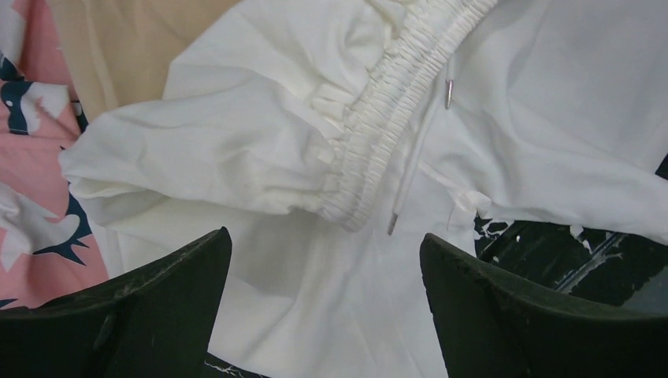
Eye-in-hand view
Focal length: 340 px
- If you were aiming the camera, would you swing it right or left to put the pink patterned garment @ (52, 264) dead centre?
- left
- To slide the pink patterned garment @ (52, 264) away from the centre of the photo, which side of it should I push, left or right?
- right
